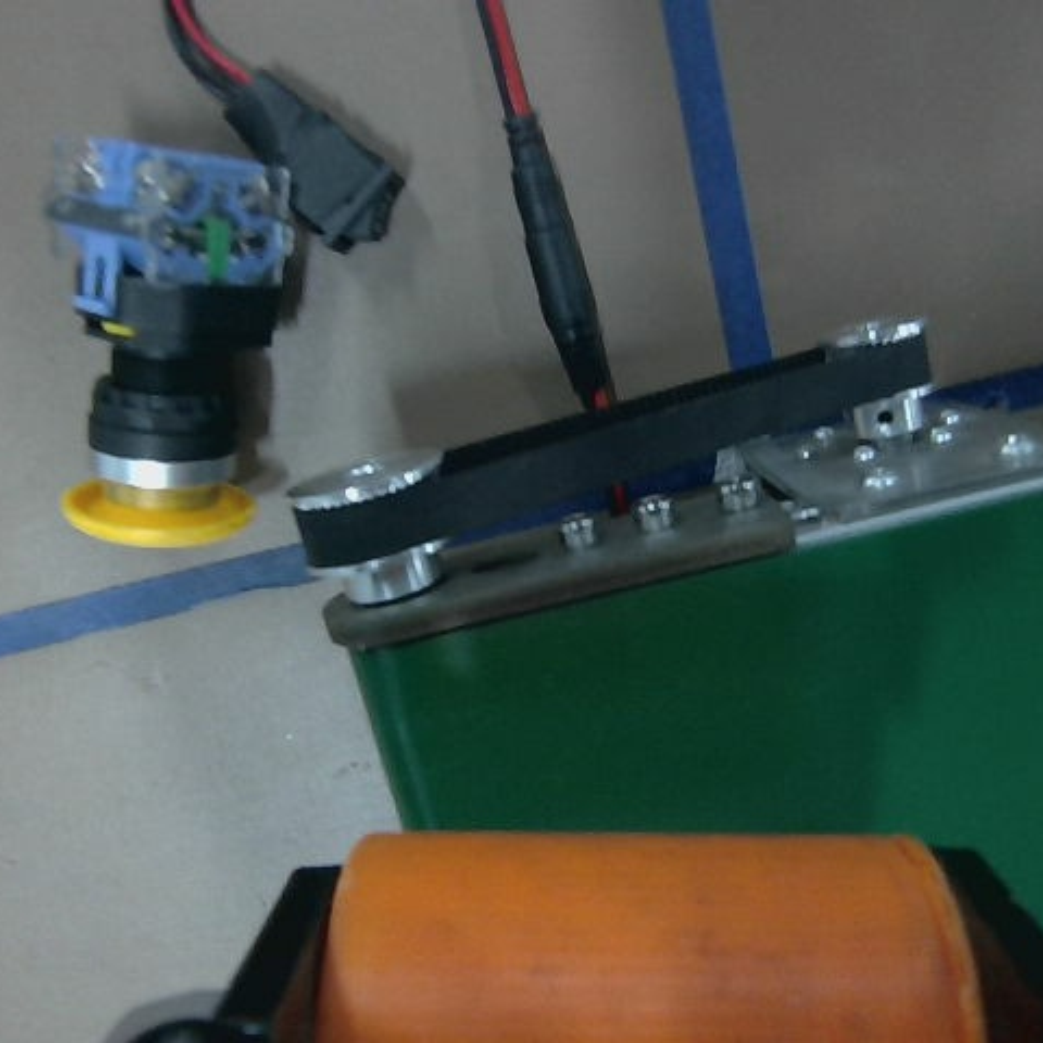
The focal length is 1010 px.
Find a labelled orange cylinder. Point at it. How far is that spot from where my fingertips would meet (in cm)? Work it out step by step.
Where the fingertips would meet: pixel (625, 886), depth ~ 16.0 cm
Labelled orange cylinder: pixel (466, 935), depth ~ 12.4 cm
Forward = object depth - fingertip depth = 12.4 - 16.0 = -3.6 cm
Right of the fingertips ~ -2.2 cm
Down from the fingertips ~ -0.7 cm
Distance = sqrt(forward**2 + right**2 + down**2) = sqrt((-3.6)**2 + (-2.2)**2 + (-0.7)**2) = 4.3 cm
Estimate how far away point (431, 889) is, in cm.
12.8
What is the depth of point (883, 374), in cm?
19.1
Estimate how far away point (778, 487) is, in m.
0.181
